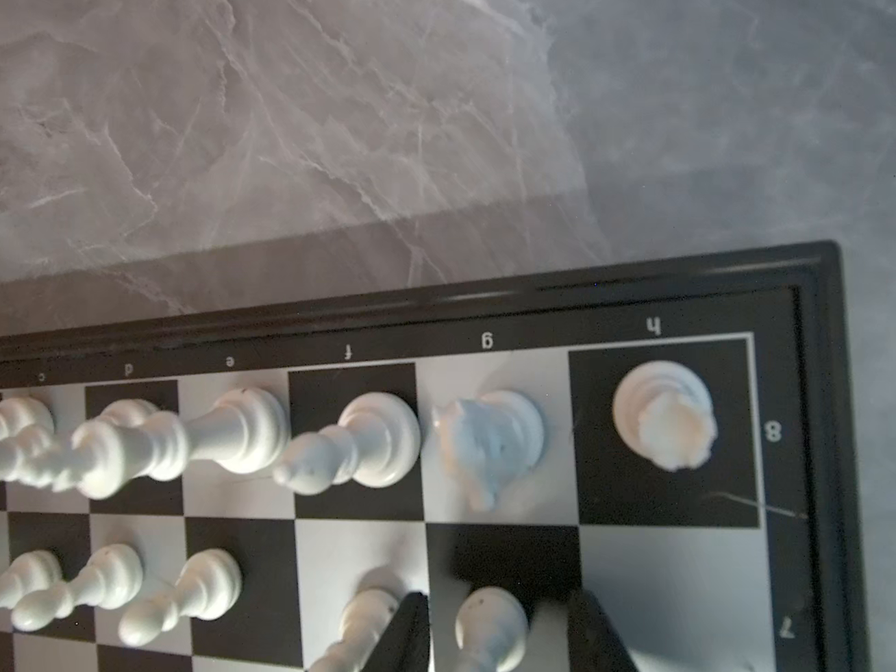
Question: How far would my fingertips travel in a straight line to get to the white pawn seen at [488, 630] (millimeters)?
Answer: Around 3 millimeters.

